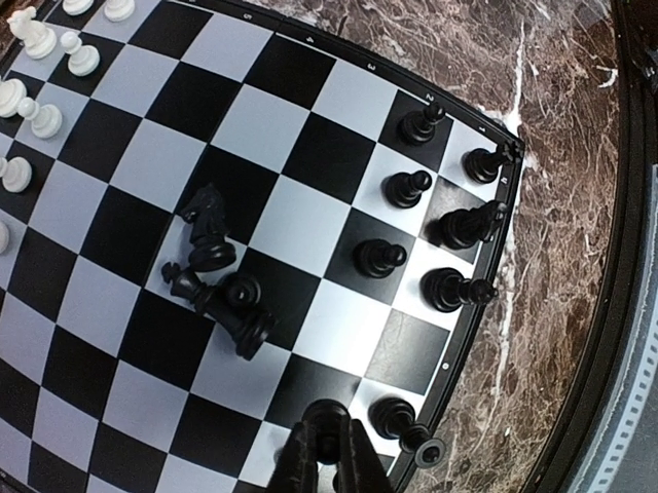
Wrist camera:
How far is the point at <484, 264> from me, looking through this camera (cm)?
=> 15.3 cm
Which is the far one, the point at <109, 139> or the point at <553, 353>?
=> the point at <553, 353>
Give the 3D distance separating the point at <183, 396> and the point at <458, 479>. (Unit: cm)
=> 15.6 cm
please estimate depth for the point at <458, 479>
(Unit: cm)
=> 16.1 cm
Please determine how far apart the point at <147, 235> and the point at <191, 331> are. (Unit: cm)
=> 4.1 cm
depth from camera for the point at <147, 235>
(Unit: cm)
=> 12.7 cm
